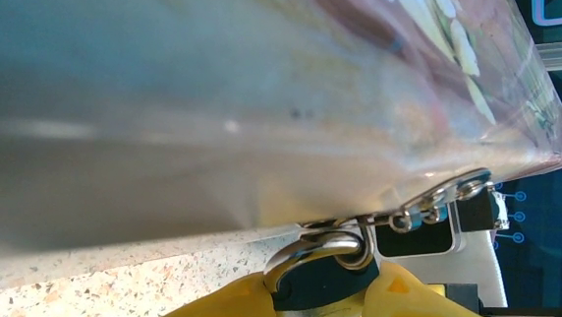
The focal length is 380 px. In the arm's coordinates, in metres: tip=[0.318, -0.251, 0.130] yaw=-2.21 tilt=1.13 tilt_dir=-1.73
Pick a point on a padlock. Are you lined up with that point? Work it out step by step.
Padlock: pixel (316, 283)
Where the gripper would land if lowered straight down: (319, 292)
Gap right in the image: about -0.007 m
Gap up in the image: about 0.005 m
Image right, in the arm's axes = (cos(yaw), sin(yaw)) = (cos(-2.21), sin(-2.21)) = (-0.597, -0.803)
Image up, in the arm's axes = (-sin(yaw), cos(yaw)) = (0.803, -0.597)
Move = gap right * image right + gap up * image up = -0.007 * (-0.597, -0.803) + 0.005 * (0.803, -0.597) = (0.008, 0.003) m
New position = tip + move = (0.318, -0.251) + (0.008, 0.003) = (0.326, -0.248) m
Distance to move = sqrt(0.008^2 + 0.003^2) = 0.009 m
Lined up (within 0.02 m)? 0.009 < 0.02, so yes
